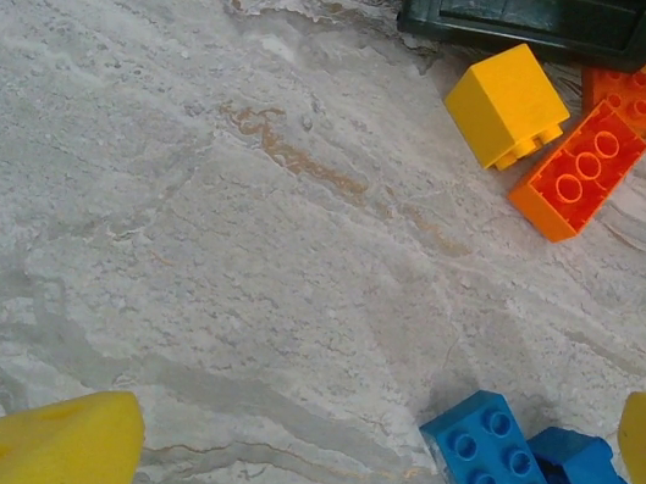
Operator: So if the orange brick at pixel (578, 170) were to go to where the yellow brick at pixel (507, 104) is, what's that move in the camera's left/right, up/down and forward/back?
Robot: Left 3.5 centimetres, up 2.6 centimetres and back 1.2 centimetres.
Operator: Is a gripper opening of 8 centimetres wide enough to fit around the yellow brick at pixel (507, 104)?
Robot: Yes.
